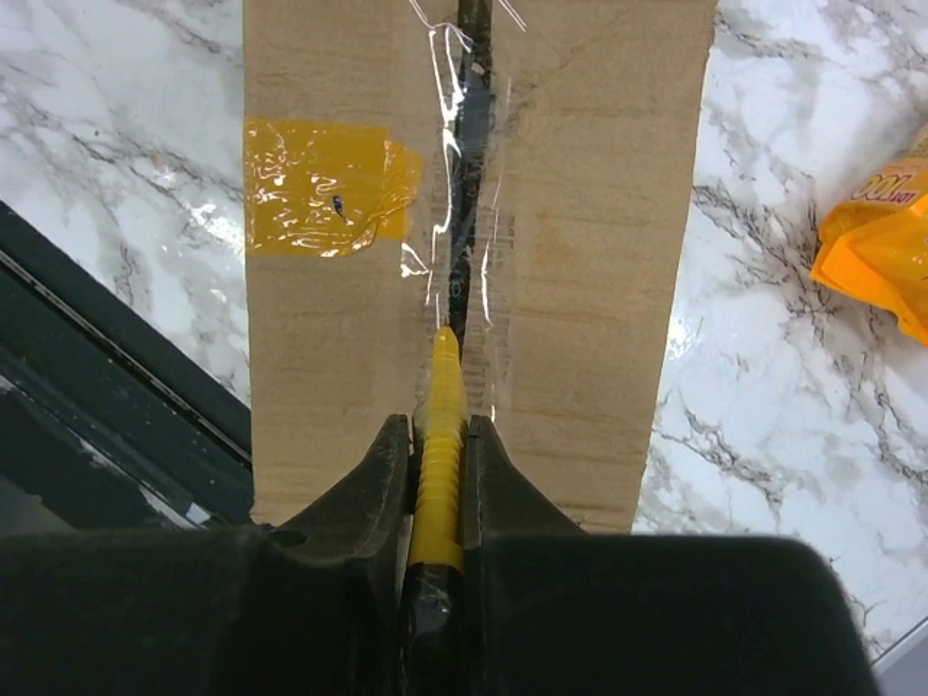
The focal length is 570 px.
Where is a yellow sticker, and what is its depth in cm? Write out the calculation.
Location: (326, 186)
Edges: (245, 185), (418, 191)
Span in the image = sqrt((418 - 245)^2 + (191 - 185)^2) = 173 px
Physical span: about 6.1 cm
Distance = focal length * physical span / span in the image = 570 * 6.1 / 173 = 20.1 cm
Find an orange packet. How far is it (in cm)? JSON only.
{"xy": [885, 245], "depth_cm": 32.1}
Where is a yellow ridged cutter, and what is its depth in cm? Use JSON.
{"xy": [441, 383], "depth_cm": 14.3}
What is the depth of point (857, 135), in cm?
36.3
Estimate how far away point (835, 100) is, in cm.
35.9
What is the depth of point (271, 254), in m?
0.205
